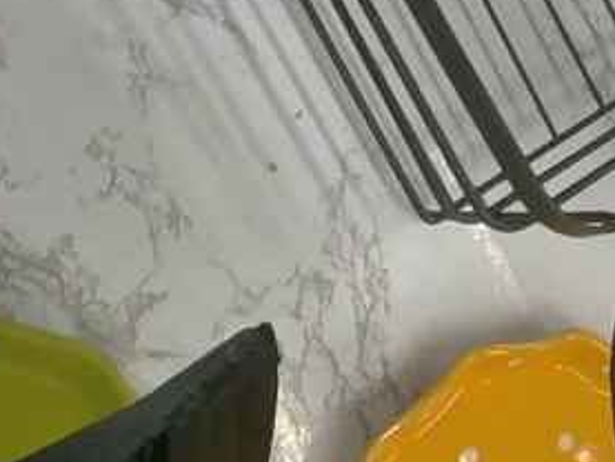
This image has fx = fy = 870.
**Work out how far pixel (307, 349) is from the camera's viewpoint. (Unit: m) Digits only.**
0.315

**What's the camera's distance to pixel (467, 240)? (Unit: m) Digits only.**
0.346

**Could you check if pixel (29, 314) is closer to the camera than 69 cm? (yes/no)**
Yes.

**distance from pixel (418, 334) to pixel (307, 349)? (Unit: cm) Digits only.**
4.5

